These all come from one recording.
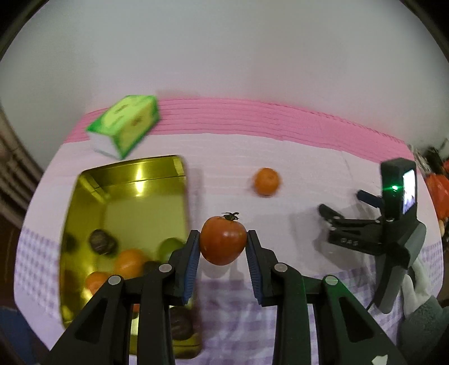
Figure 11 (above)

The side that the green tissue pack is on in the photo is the left.
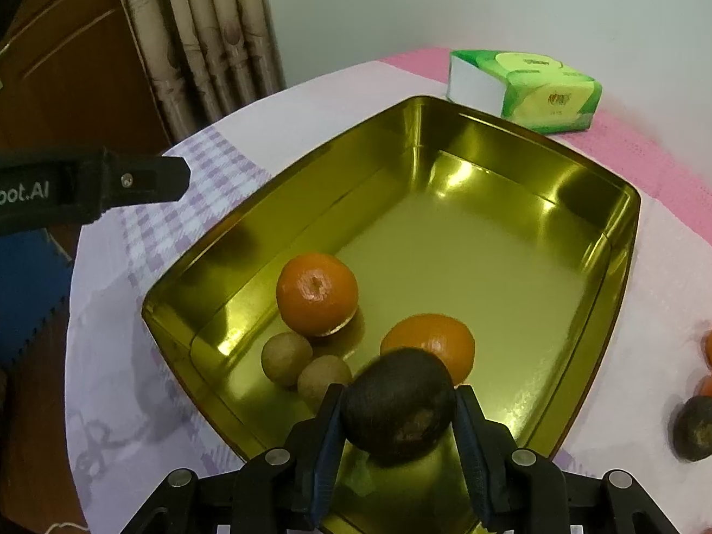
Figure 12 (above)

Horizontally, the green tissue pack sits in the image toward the right.
